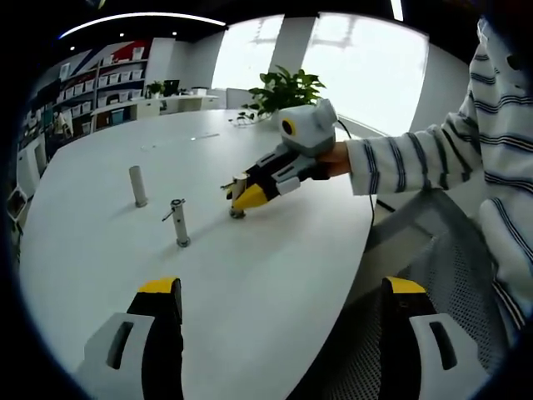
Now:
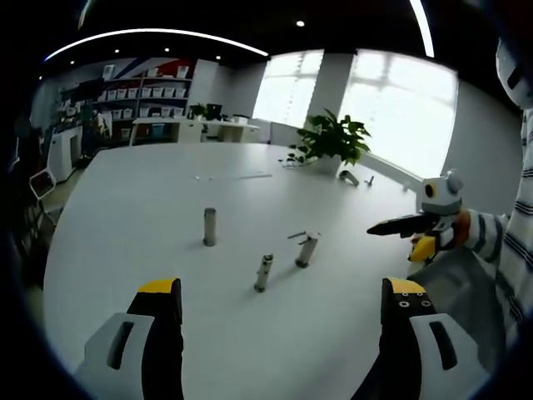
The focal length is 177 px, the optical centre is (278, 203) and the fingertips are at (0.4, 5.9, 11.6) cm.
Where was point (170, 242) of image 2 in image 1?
[107, 210]
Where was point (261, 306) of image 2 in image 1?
[186, 261]
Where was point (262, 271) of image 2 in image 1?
[175, 219]
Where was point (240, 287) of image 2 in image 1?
[162, 245]
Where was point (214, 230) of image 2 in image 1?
[142, 189]
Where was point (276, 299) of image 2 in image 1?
[202, 252]
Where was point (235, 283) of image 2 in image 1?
[159, 241]
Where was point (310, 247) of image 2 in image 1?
[237, 190]
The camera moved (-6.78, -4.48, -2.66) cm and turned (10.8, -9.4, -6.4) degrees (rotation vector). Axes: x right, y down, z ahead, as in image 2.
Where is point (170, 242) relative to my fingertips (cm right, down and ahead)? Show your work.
Match in image 1: (107, 210)
Lens distortion: too large to triangulate
Depth ≈ 25.8 cm
Right of the camera ≈ -18.6 cm
Down from the camera ≈ 6.6 cm
From the fingertips = (right, down, depth) − fingertips = (-18.6, 6.6, 25.8) − (0.4, 5.9, 11.6) = (-19.0, 0.7, 14.2) cm
Is that point where the fingertips would close? no
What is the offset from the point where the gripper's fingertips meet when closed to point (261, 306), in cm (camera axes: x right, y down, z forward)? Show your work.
Match in image 1: (186, 261)
Lens distortion: too large to triangulate
Depth ≈ 20.6 cm
Right of the camera ≈ -2.2 cm
Down from the camera ≈ 13.6 cm
From the fingertips = (right, down, depth) − fingertips = (-2.2, 13.6, 20.6) − (0.4, 5.9, 11.6) = (-2.6, 7.7, 9.0) cm
Is that point where the fingertips would close? no
